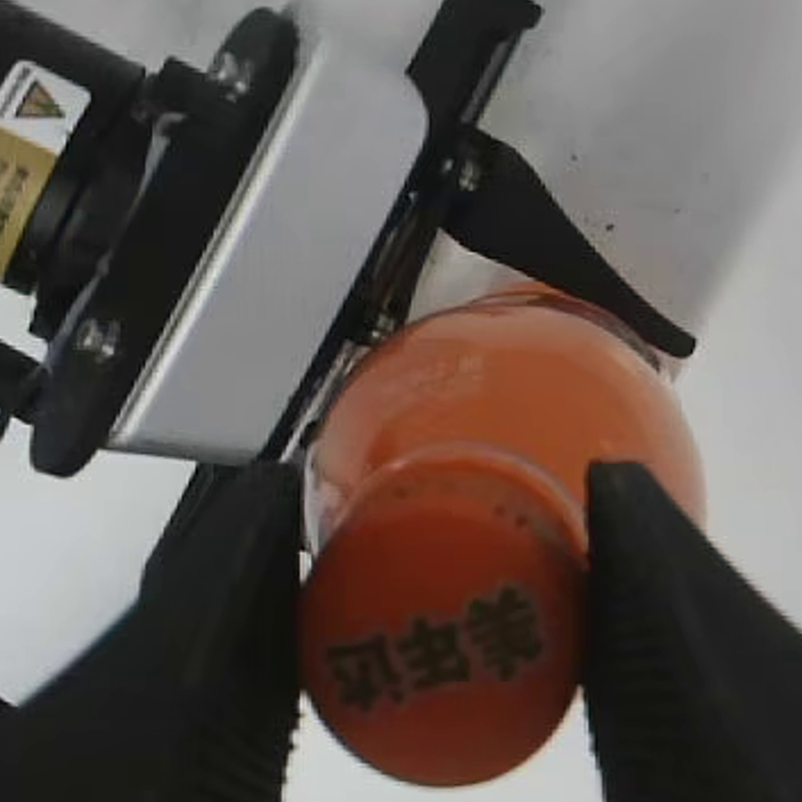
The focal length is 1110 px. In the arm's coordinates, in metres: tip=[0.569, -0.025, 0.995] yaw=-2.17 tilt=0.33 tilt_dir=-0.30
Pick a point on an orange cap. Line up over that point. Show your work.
Orange cap: at (444, 648)
Where the gripper would land: (448, 548)
Gap right in the picture: about 0.001 m
Gap up in the picture: about -0.004 m
Picture right, in the arm's axes = (cos(yaw), sin(yaw)) = (cos(-2.17), sin(-2.17)) = (-0.564, -0.826)
Picture up, in the arm's axes = (-sin(yaw), cos(yaw)) = (0.826, -0.564)
Move = gap right * picture right + gap up * picture up = 0.001 * (-0.564, -0.826) + (-0.004) * (0.826, -0.564) = (-0.004, 0.001) m
Target = tip + move = (0.569, -0.025) + (-0.004, 0.001) = (0.565, -0.024) m
Length of the move = sqrt((-0.004)^2 + 0.001^2) = 0.004 m
Lined up before moving (within 0.02 m)? 0.004 < 0.02, so yes
